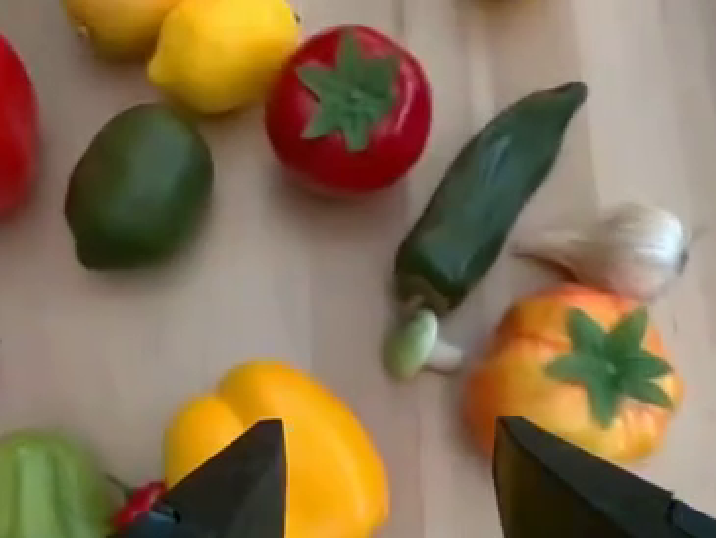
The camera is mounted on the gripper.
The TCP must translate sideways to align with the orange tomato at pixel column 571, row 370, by 81 millimeters right.
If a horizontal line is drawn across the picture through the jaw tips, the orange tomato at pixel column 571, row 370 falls above it.
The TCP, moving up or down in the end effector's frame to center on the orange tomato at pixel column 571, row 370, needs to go 35 millimeters down.
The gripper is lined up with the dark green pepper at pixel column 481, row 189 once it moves 60 millimeters right and 21 millimeters up.
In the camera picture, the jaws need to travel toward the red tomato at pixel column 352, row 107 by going up.
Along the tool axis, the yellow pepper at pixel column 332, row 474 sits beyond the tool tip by 92 millimeters.
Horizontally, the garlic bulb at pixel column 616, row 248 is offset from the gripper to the right.
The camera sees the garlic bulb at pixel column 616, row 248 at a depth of 273 millimeters.
